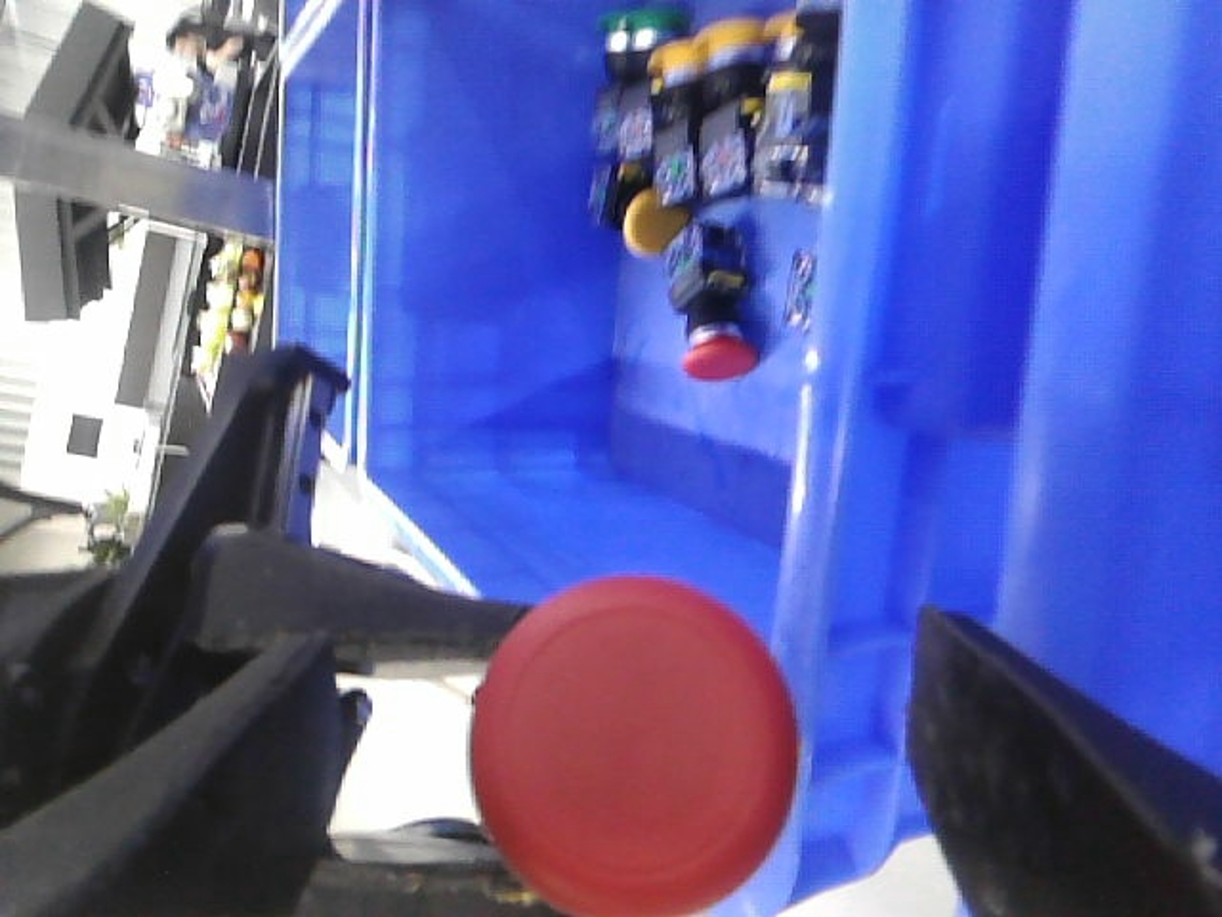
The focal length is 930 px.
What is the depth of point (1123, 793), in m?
0.075
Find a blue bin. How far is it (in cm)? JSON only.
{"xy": [846, 472], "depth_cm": 16.9}
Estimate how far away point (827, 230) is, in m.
0.166
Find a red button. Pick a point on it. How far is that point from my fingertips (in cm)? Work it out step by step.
Where the fingertips would meet: pixel (624, 692), depth: about 11.7 cm
Red button: pixel (634, 734), depth: about 11.1 cm
Ahead = object depth - fingertip depth = 11.1 - 11.7 = -0.6 cm
Right of the fingertips: about 0.1 cm
Down from the fingertips: about 0.3 cm
Straight-line distance = sqrt(ahead^2 + right^2 + down^2) = sqrt((-0.6)^2 + 0.1^2 + 0.3^2) = 0.7 cm
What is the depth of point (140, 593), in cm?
17.7
